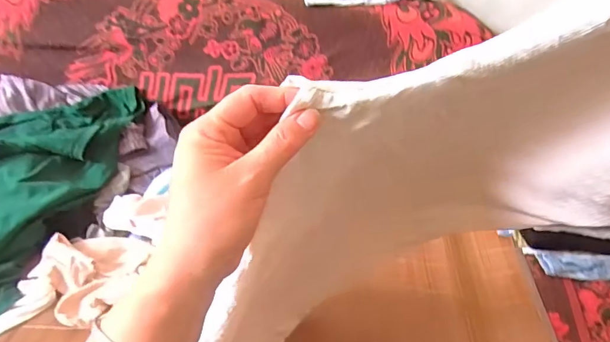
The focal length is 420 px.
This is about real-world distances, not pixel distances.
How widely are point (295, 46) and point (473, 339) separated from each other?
665mm

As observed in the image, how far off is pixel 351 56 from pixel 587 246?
59.7 cm

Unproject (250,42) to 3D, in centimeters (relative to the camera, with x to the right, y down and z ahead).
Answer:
(-11.6, -28.1, 92.0)

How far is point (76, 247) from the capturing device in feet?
2.34

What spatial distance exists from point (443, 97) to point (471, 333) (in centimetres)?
52.8

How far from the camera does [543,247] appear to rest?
2.461 ft

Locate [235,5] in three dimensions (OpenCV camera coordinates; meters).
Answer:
(-0.143, -0.345, 0.883)

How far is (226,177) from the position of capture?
238mm

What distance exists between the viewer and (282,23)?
0.90m

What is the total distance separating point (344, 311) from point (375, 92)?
0.51 metres

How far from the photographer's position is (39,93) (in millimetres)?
964

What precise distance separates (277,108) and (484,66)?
0.422 ft

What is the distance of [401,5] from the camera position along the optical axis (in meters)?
0.89

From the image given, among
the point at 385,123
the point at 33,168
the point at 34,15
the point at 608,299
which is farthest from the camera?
the point at 34,15

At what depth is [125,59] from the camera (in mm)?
969

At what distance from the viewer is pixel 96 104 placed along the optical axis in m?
0.97

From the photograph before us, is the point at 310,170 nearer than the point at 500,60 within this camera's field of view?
No

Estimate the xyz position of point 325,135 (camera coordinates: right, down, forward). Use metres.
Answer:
(0.014, -0.024, 0.278)

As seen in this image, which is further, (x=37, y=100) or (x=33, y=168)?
(x=37, y=100)

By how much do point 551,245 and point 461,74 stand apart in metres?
0.65

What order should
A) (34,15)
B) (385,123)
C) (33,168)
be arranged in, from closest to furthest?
(385,123), (33,168), (34,15)

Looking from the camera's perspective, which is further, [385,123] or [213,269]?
[385,123]

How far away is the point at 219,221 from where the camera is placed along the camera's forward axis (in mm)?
237
